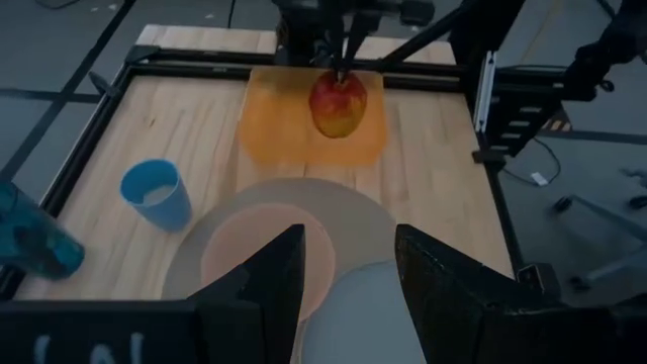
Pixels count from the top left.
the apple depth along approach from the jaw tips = 36.6cm
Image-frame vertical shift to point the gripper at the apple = up
